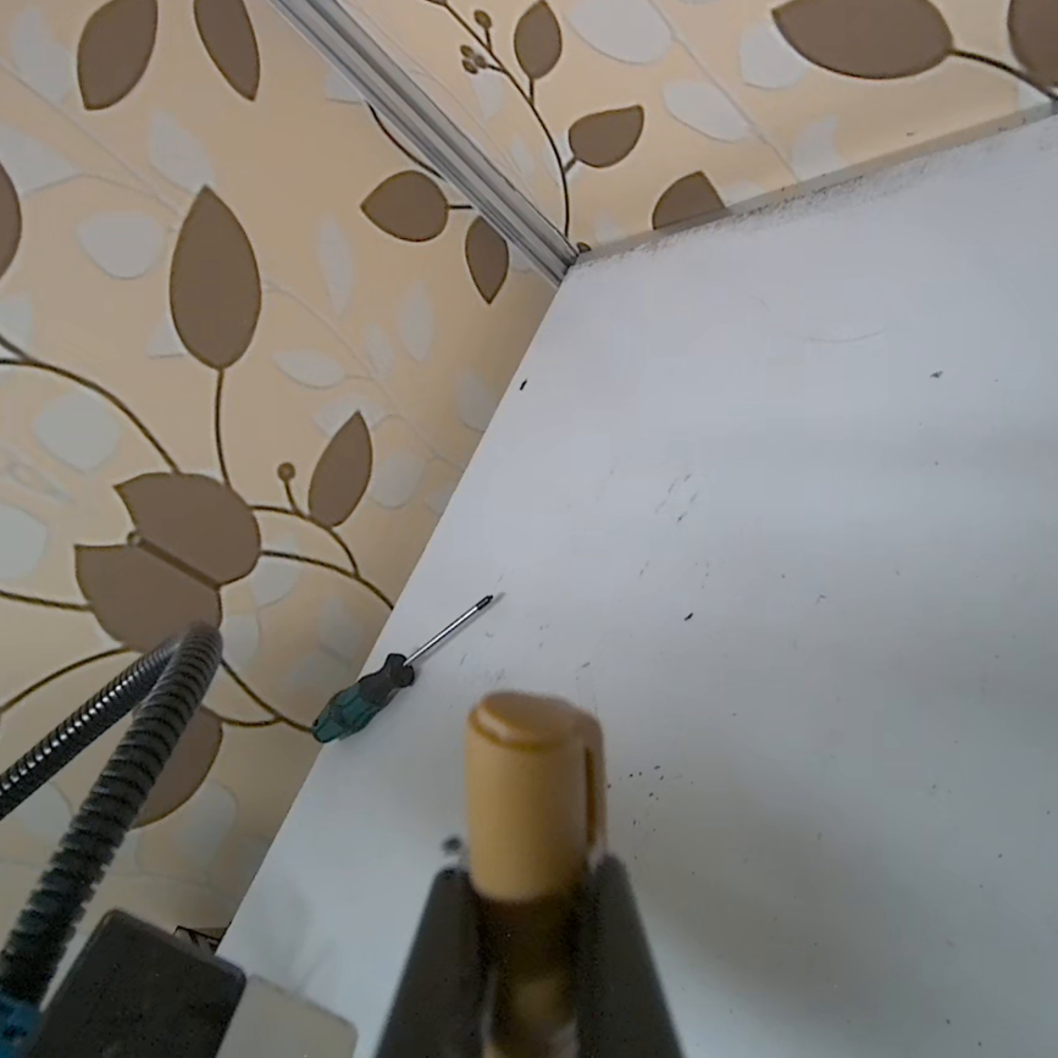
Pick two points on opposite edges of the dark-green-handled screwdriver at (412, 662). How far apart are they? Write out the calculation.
Physical size ≈ 19.3 cm
Endpoints: (314, 737), (492, 603)
Size in the image = √((492 - 314)² + (737 - 603)²) = 223 px
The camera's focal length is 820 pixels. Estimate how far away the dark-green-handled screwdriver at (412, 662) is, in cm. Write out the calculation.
Distance = focal length × physical size / size in the image = 820 × 19.3 / 223 = 71.0 cm
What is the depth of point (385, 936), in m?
0.534
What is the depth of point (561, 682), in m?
0.539
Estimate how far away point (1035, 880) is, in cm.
29.8
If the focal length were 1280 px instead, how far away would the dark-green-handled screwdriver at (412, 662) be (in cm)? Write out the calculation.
Distance = focal length × physical size / size in the image = 1280 × 19.3 / 223 = 110.8 cm
